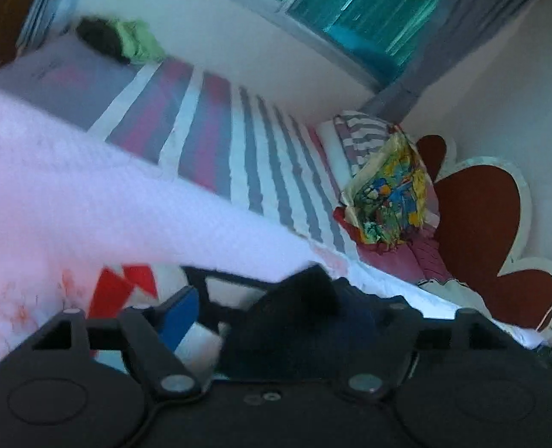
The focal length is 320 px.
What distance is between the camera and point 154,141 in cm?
76.6

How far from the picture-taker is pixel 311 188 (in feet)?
3.731

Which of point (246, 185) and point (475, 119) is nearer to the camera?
point (246, 185)

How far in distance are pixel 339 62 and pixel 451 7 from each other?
2.464 feet

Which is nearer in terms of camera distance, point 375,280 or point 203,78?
point 375,280

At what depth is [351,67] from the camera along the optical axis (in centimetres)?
154.7

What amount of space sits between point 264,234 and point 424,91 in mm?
1814

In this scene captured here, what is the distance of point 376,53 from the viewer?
5.124 feet

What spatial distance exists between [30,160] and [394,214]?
1.244 metres

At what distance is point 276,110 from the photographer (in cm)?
155.0

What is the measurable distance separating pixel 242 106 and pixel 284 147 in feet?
0.938

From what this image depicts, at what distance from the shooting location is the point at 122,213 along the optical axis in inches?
7.87

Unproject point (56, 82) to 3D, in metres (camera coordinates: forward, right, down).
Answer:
(0.647, -0.601, -0.382)

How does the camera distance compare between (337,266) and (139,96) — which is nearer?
(337,266)

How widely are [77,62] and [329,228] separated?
39.44 inches

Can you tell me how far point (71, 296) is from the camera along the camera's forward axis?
0.464 ft

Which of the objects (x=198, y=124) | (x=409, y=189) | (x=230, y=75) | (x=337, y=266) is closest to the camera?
(x=337, y=266)

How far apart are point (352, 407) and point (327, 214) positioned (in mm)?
1036

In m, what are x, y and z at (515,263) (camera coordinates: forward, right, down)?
(1.079, 1.039, 0.176)

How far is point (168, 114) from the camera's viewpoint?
0.900 metres

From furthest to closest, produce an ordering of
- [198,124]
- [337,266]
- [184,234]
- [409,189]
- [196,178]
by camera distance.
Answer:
[409,189]
[198,124]
[196,178]
[337,266]
[184,234]

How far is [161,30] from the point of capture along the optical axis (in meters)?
1.230

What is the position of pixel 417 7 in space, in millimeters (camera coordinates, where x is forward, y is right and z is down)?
(1377, 819, -1247)
